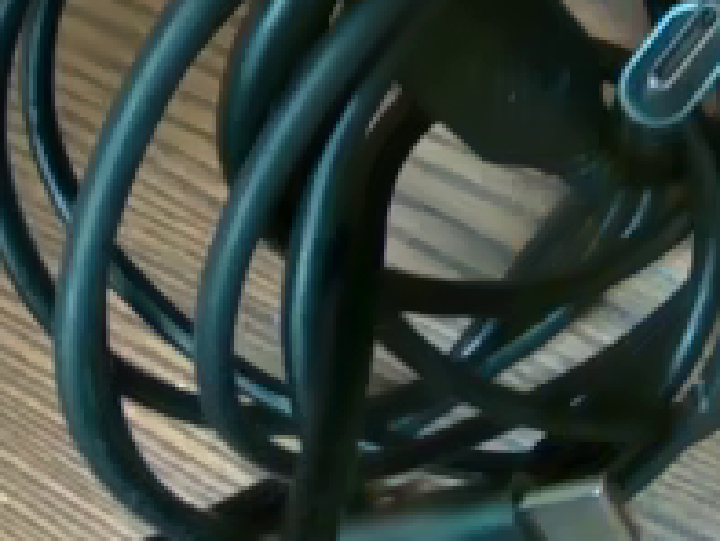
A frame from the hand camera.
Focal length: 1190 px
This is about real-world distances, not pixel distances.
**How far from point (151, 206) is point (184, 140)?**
1.4 cm

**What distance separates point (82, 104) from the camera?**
23.2 cm

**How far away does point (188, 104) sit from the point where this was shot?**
22.5 cm

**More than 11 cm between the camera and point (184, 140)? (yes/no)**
yes

